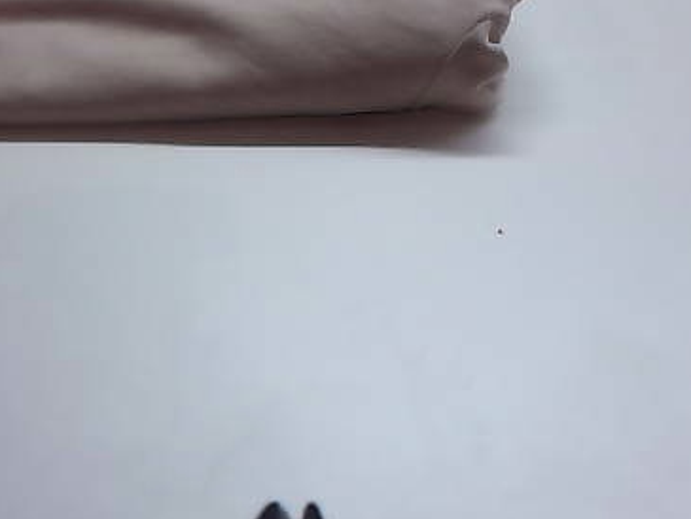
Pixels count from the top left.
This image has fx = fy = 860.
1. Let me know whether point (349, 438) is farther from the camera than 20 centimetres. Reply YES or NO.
YES
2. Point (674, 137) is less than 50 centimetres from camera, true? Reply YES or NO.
YES
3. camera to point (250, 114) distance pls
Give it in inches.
14.1 inches
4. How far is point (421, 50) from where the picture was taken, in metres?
0.328 metres
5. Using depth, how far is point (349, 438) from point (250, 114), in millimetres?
164 millimetres
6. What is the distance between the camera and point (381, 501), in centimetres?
22.8 centimetres
